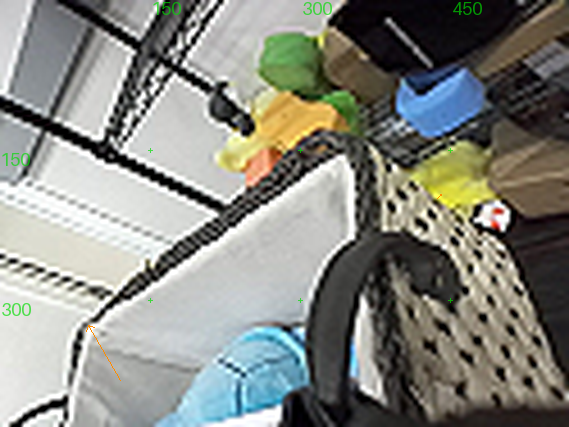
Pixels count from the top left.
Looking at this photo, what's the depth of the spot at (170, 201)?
1.65 m
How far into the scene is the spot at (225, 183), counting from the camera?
1.46 m
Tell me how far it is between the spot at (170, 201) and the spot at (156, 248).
0.37 m
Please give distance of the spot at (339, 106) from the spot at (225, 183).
0.72 m
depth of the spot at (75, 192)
1.59 m
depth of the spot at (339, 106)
0.83 m
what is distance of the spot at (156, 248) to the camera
1.92 m
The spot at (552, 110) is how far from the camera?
0.74 m
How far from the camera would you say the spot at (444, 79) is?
0.64 m
